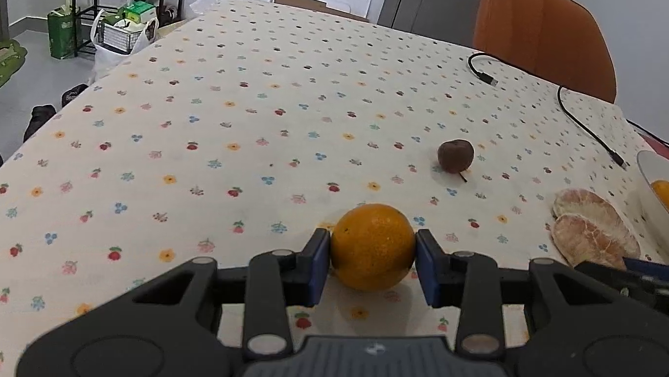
Prompt: How far back from the lens is the brown fruit at column 455, row 154 in centimeters? Number only.
Response: 24.4

Prompt: Give me the range from the camera to the small yellow fruit at column 665, row 190. (in centimeters) Number only.
Response: 26.6

Prompt: distance the brown fruit at column 455, row 154 and the small yellow fruit at column 665, row 190
(in centimeters) Number only.
Response: 22.7

